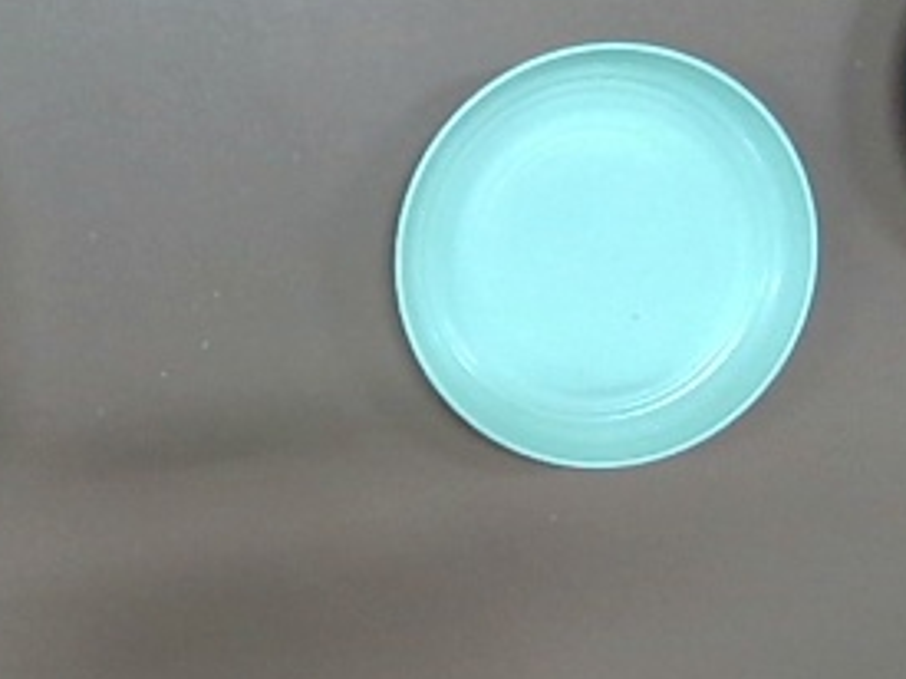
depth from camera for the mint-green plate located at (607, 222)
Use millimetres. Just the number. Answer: 609
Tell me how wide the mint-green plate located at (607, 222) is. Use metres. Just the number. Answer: 0.199
